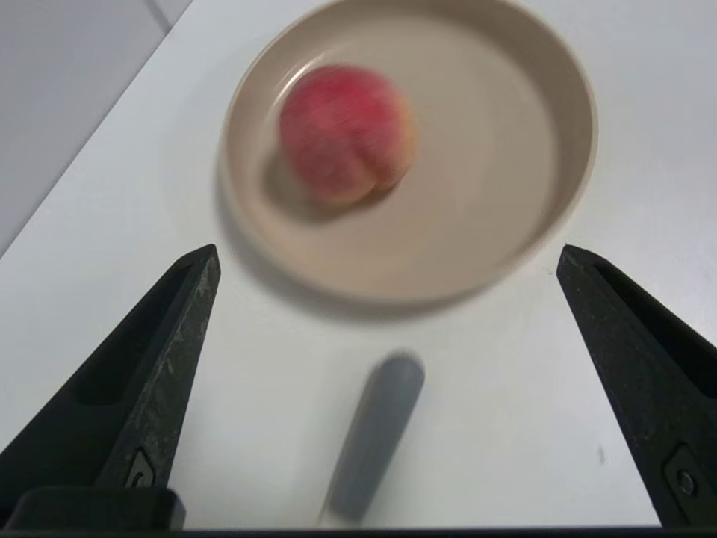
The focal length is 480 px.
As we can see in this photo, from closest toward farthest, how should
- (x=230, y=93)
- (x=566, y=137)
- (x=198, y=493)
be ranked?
(x=198, y=493) < (x=566, y=137) < (x=230, y=93)

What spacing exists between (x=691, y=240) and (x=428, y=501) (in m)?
0.208

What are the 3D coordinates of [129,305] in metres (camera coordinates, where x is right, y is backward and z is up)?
(-0.148, -0.306, -0.024)

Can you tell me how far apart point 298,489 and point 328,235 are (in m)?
0.145

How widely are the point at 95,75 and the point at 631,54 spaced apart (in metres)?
0.376

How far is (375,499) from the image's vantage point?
0.243 meters

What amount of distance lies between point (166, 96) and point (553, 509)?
0.373m

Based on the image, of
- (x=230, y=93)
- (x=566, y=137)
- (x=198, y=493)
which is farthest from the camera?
(x=230, y=93)

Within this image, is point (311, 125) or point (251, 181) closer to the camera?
point (311, 125)

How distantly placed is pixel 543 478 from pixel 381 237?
15.6 centimetres

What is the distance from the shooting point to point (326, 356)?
0.908ft

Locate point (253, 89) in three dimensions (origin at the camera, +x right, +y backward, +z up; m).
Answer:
(-0.072, -0.325, 0.122)

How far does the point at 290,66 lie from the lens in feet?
1.111

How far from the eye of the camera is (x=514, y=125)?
0.311 metres

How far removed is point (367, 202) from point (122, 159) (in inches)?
7.50

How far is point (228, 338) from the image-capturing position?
0.940 ft

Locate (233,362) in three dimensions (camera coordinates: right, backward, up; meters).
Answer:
(-0.074, -0.281, -0.054)

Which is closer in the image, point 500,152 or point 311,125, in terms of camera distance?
point 311,125

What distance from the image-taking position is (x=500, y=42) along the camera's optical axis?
0.322m

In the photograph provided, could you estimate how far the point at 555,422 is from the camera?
10.01 inches

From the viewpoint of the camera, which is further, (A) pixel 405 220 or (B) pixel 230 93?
(B) pixel 230 93

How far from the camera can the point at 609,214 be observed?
0.289 m

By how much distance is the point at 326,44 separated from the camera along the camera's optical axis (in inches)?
13.49
